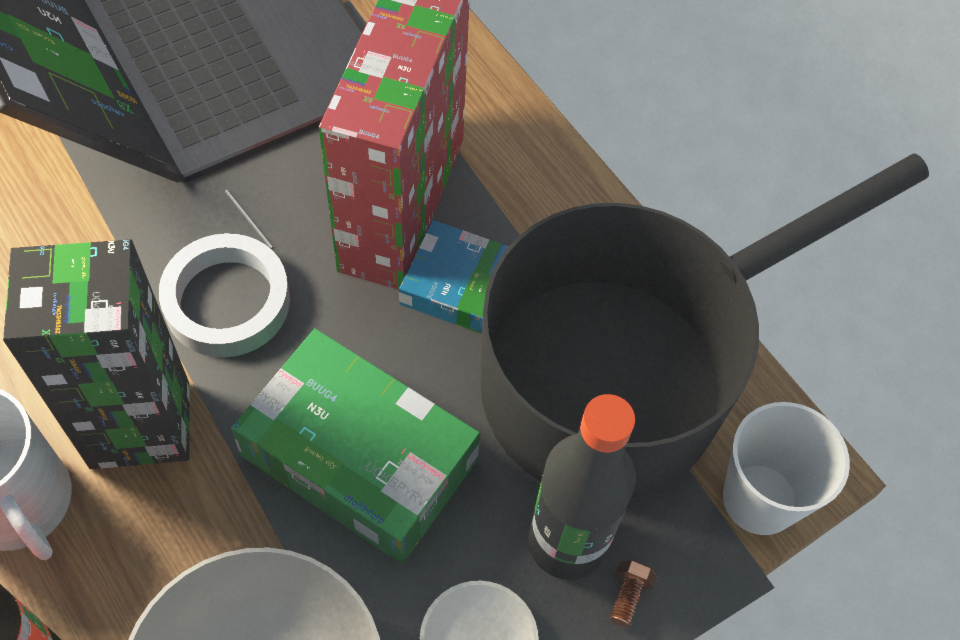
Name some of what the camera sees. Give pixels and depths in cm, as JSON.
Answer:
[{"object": "box", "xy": [394, 134], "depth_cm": 83.6}]

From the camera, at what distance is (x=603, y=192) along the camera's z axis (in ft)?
3.48

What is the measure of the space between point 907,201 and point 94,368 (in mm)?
1705

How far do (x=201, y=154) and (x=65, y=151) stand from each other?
122mm

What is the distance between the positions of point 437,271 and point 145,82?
33.2 cm

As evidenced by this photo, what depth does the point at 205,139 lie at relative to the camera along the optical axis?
41.61 inches

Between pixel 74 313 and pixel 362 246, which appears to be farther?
pixel 362 246

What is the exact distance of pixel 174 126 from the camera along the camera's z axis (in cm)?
106.1

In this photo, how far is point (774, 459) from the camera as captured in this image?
930mm

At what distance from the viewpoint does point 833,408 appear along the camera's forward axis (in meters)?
1.94

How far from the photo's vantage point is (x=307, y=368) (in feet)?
2.98

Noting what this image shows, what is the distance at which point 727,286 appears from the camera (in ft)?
3.00

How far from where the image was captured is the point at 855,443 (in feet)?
6.26

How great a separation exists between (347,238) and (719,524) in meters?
0.36

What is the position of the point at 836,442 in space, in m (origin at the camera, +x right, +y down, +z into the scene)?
(0.255, 0.088, 0.865)

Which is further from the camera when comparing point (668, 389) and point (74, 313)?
point (668, 389)

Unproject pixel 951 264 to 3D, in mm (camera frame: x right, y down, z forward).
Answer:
(810, -95, 2075)

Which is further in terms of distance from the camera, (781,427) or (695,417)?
(695,417)
